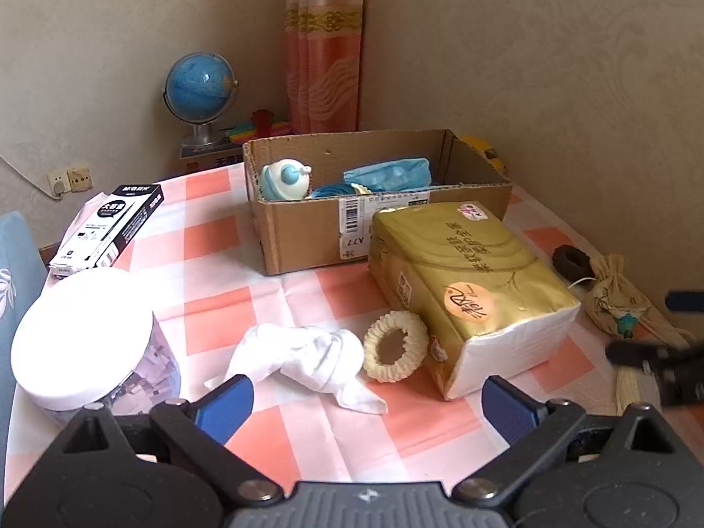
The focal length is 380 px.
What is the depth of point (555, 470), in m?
0.06
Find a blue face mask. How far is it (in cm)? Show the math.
Pixel: (404, 173)
Edges: (343, 180), (429, 172)
Span in pixels = √((429 - 343)² + (180 - 172)²) = 86 px
Physical span ≈ 8.3 cm
Depth = focal length × physical span / span in pixels = 380 × 8.3 / 86 = 36.7 cm
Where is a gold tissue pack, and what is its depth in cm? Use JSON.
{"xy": [496, 312], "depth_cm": 20.2}
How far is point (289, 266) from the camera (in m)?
0.30
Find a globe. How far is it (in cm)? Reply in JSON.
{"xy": [199, 84], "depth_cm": 83.5}
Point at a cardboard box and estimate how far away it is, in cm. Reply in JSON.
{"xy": [317, 232], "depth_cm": 28.4}
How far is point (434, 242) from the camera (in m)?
0.24
